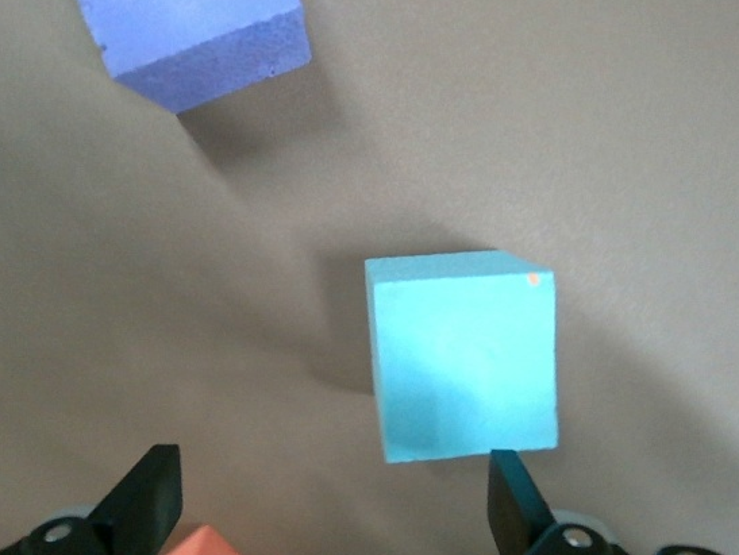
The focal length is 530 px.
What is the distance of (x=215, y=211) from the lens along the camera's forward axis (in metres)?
0.215

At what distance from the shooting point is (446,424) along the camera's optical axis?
0.561ft

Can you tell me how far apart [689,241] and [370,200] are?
141 mm

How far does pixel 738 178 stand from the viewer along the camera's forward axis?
225 millimetres

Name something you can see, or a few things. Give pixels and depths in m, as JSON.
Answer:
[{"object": "matte purple cube", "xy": [189, 18], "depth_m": 0.145}]

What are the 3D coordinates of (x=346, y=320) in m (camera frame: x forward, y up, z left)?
(0.226, -0.019, 0.010)

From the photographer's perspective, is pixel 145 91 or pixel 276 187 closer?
pixel 145 91

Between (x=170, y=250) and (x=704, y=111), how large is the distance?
232 mm

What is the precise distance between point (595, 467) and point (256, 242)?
0.186 m

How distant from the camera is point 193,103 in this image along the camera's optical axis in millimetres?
201

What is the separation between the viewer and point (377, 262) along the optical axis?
21.2 centimetres

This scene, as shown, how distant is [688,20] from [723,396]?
166 millimetres

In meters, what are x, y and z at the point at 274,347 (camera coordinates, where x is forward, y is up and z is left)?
(0.226, -0.030, 0.041)

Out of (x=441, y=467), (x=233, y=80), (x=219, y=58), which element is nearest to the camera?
(x=219, y=58)

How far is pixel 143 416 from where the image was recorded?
22.7cm

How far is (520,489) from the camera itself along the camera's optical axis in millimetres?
126

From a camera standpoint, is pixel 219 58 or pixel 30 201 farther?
pixel 30 201

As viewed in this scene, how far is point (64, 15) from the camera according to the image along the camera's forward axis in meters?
0.198
